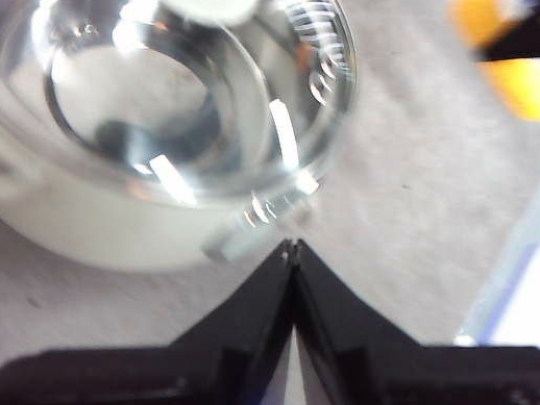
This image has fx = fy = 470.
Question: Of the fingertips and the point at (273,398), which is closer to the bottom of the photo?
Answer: The point at (273,398) is nearer the bottom of the photo than the fingertips.

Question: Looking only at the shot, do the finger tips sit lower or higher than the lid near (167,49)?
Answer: The finger tips are lower in the shot.

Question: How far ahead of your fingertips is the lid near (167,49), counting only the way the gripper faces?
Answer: 26.5 cm from the fingertips.

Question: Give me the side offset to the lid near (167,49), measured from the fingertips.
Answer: Roughly 9.8 cm left.

